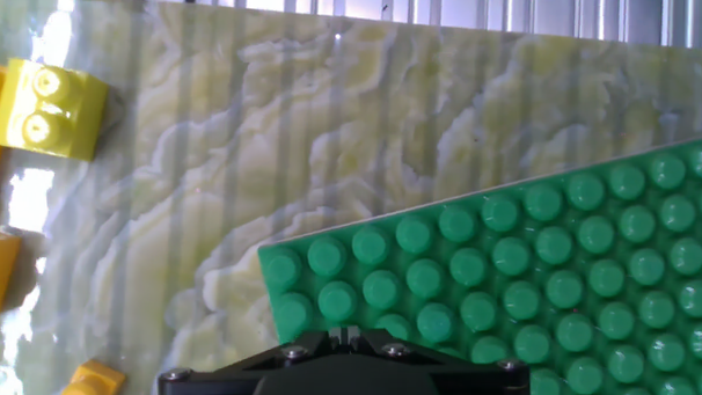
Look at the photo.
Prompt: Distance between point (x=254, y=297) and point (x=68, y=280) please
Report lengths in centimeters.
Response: They're about 14.1 cm apart.

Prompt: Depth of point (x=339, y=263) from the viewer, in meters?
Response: 0.355 m or so.

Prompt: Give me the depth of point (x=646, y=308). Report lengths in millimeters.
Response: Approximately 373 mm.

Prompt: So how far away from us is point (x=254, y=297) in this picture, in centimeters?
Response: About 41.4 cm from the camera.

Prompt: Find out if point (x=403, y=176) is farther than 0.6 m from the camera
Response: Nope.

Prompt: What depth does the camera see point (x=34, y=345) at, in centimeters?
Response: 40.2 cm from the camera.

